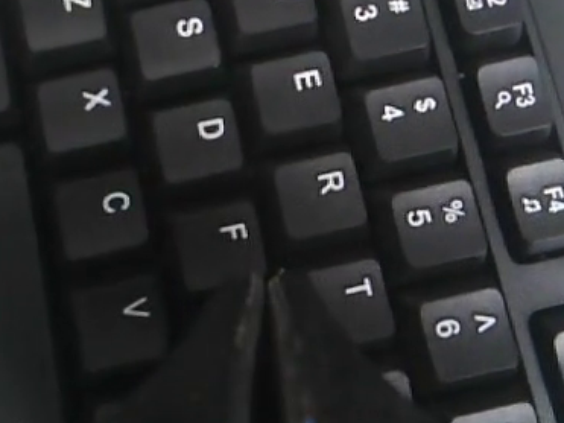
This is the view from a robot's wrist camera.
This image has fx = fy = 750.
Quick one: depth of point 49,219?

13.1 centimetres

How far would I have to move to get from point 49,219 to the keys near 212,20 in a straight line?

4.6 centimetres

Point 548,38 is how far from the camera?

13.8 centimetres

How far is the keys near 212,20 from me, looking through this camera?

13.4 centimetres

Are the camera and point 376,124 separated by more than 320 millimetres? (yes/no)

no

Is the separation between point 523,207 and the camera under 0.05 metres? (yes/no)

no

